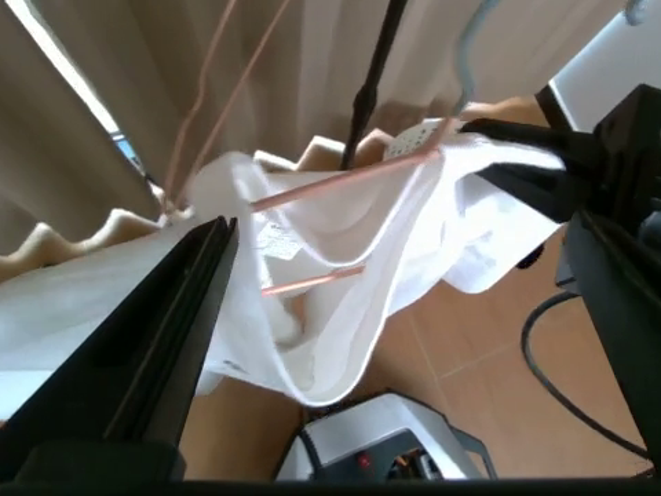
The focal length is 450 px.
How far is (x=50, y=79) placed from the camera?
0.76 meters

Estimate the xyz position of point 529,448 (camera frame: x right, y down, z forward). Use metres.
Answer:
(0.600, 0.604, 1.288)

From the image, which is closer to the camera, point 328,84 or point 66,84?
point 66,84

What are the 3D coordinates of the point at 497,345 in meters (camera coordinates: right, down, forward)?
(0.534, 0.309, 1.377)

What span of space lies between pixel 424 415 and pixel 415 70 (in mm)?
850

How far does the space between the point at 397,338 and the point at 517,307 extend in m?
0.42

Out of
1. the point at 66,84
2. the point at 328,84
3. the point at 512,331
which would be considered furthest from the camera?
the point at 512,331

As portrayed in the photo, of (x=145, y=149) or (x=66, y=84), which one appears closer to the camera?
(x=66, y=84)

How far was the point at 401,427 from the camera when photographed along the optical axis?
105.8 centimetres

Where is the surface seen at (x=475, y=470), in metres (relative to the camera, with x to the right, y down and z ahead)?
(0.363, 0.554, 1.077)

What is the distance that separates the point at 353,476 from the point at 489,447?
49.5 centimetres

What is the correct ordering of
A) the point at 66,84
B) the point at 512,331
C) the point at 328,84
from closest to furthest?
the point at 66,84, the point at 328,84, the point at 512,331

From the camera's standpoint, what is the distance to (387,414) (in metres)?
1.07

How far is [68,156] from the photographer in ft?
3.16

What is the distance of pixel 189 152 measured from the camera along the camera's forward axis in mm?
1108

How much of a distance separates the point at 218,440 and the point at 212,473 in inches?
3.19

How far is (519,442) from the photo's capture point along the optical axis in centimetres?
129.0

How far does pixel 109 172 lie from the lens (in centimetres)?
107.1

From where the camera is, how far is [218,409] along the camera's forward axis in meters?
1.25

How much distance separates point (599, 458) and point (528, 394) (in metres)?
0.29

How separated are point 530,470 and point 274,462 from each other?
0.75 metres

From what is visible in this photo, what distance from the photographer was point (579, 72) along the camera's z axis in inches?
55.40
